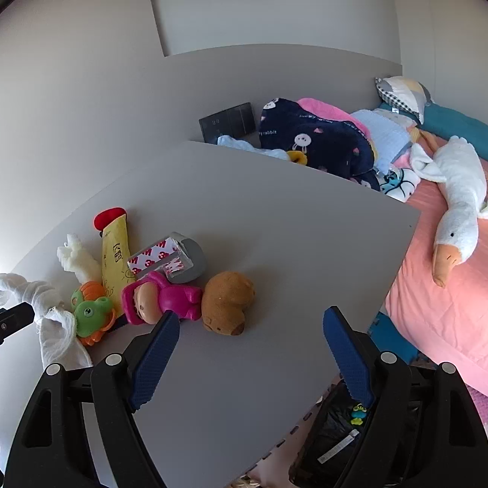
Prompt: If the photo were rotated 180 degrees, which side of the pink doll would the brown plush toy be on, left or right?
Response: left

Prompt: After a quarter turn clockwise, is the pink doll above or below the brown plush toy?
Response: above

